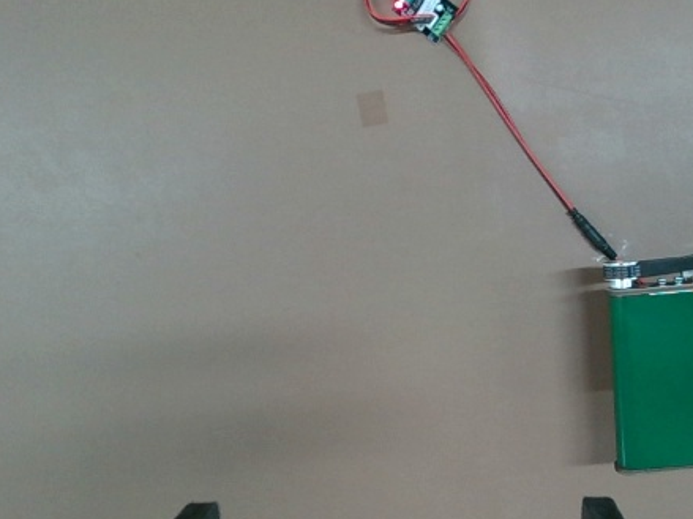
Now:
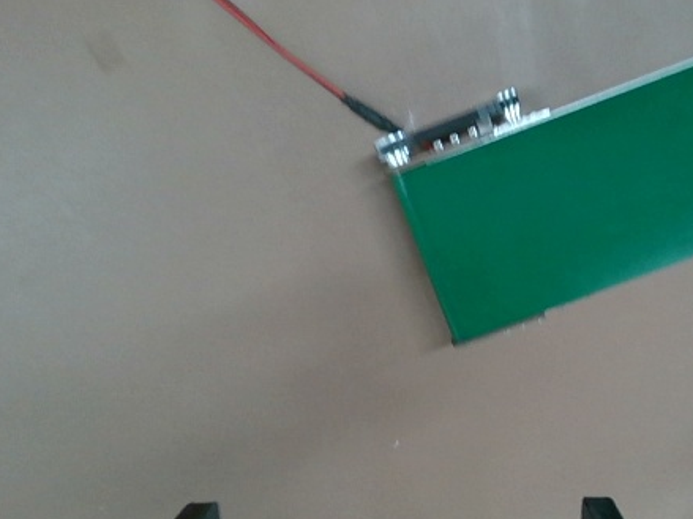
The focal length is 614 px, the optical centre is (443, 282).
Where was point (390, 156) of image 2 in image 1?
[616, 277]
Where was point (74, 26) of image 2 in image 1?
[354, 80]
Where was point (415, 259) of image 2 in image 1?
[587, 374]
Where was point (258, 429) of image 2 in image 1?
[380, 496]
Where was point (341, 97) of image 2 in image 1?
[570, 209]
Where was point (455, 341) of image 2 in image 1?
[619, 466]
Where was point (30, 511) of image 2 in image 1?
[126, 515]
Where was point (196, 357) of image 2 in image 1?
[348, 408]
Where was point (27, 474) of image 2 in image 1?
[139, 476]
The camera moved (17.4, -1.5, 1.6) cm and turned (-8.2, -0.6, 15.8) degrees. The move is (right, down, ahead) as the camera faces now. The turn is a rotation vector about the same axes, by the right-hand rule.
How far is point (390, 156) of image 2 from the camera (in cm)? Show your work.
Match in image 1: (616, 277)
Lens distortion: small
Without the rotation = (616, 277) rotated by (8.2, 0.6, -15.8) degrees = (606, 140)
Disparity in x = 606 - 390 = 216 px
Pixels from centre = 606 - 443 = 163 px
Depth = (focal length * move right - pixels from centre * move ahead) / disparity = (614 * 17.4 - 163 * 1.6) / 216 = (10683.6 - 260.8) / 216 = 10422.8 / 216 = 48.3 cm
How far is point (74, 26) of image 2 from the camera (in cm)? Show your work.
Match in image 1: (354, 80)
Lens distortion: small
Without the rotation = (354, 80) rotated by (8.2, 0.6, -15.8) degrees = (289, 12)
Disparity in x = 289 - 74 = 215 px
Pixels from centre = 289 - 443 = -154 px
Depth = (focal length * move right - pixels from centre * move ahead) / disparity = (614 * 17.4 - (-154) * 1.6) / 215 = (10683.6 - (-246.4)) / 215 = 10930 / 215 = 50.8 cm
